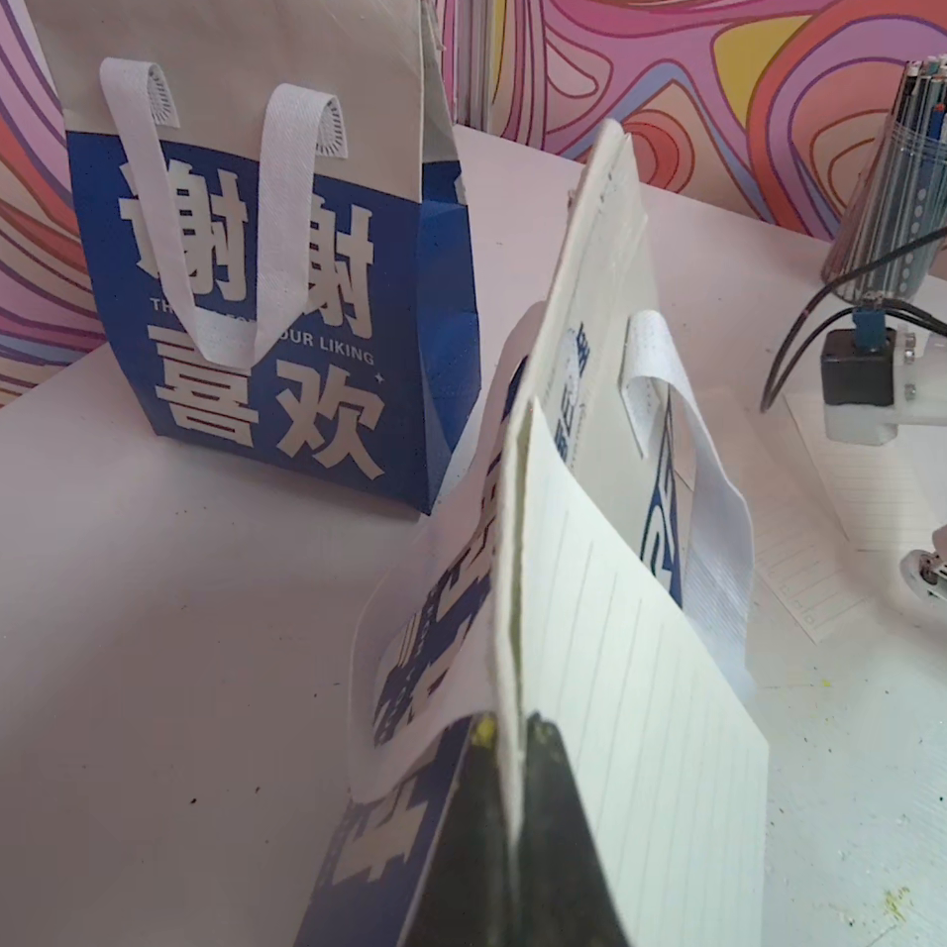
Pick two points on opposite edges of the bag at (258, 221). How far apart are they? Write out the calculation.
True size ≈ 20.6 cm
Edge pixels: (84, 251), (459, 187)
Size in pixels = √((459 − 84)² + (251 − 187)²) = 380 px
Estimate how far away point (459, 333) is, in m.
0.397
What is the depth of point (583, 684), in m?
0.109
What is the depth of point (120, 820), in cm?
29.7
